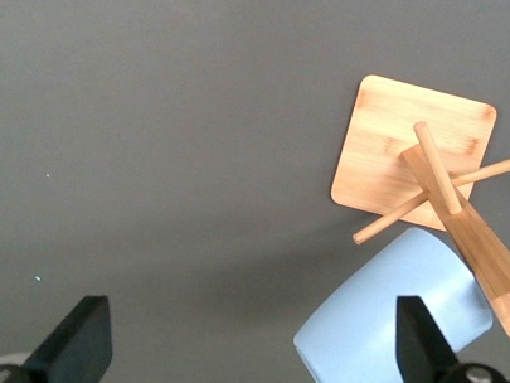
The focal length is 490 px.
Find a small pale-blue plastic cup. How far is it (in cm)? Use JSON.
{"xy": [345, 340], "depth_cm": 27.8}
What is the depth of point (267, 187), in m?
0.610
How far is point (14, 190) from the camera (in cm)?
64.6
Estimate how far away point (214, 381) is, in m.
0.673
